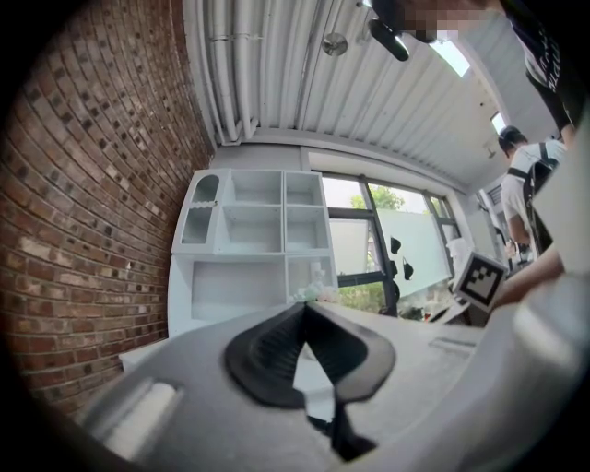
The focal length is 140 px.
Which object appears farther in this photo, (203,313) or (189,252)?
(203,313)

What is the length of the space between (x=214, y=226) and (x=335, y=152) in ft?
5.237

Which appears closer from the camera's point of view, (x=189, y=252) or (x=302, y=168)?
(x=189, y=252)

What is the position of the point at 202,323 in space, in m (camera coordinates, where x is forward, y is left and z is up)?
(0.706, 0.631, -0.579)

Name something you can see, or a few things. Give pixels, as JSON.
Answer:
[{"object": "person", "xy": [527, 176]}]

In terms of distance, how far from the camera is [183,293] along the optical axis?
2.286ft

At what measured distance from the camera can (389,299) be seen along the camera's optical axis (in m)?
1.313

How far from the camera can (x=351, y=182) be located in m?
1.863

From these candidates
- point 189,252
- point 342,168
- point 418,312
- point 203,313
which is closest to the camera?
point 189,252

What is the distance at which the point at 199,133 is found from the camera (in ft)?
3.035

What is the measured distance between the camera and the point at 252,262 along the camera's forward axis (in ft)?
3.182

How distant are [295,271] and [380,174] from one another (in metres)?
1.899

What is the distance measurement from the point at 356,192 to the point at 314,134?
945 millimetres

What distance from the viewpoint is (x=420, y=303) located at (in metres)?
1.414

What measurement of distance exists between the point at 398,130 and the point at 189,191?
245.0cm

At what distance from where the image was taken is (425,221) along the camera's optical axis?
1.898 m

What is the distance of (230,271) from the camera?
923 millimetres

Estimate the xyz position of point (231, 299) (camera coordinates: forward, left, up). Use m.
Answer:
(0.862, 0.469, -0.452)
